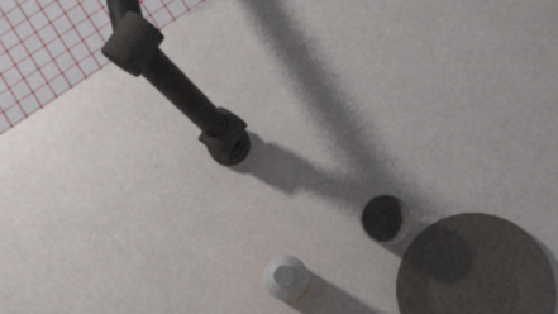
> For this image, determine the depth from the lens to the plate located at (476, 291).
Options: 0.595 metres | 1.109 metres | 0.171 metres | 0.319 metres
1.109 metres
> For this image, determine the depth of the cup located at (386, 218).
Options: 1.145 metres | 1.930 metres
1.145 metres
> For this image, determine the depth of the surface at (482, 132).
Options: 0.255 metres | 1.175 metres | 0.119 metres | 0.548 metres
1.175 metres
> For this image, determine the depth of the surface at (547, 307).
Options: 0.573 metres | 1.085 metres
1.085 metres
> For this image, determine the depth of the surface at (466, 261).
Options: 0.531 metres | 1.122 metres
1.122 metres
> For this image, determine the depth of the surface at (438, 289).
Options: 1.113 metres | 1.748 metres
1.113 metres
